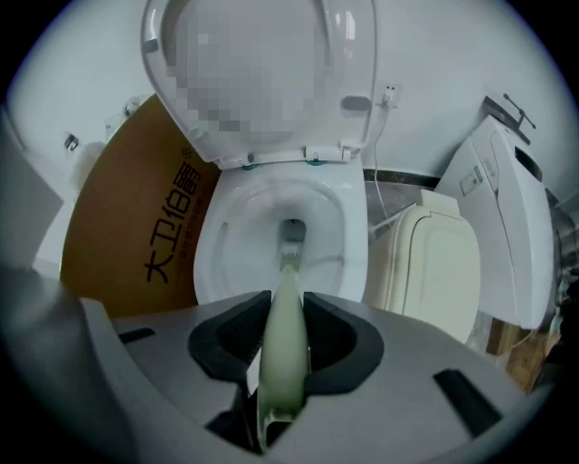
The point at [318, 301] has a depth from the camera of 3.5 in.
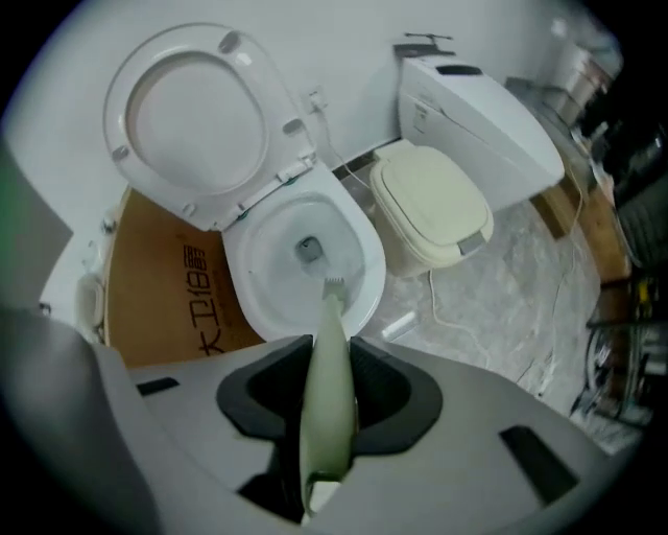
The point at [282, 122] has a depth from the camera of 9.4 in.
